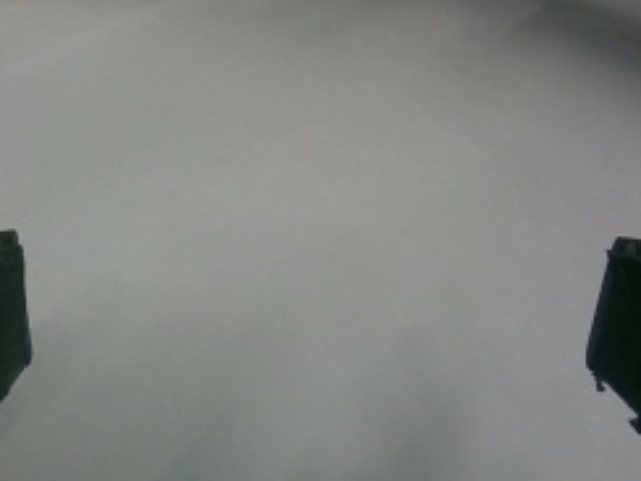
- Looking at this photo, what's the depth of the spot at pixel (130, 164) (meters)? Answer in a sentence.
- Measured from the camera, the spot at pixel (130, 164) is 0.188 meters away.
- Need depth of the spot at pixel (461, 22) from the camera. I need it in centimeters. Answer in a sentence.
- Measured from the camera, the spot at pixel (461, 22) is 29.8 centimeters away.
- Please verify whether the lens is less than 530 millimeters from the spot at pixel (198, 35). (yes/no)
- yes
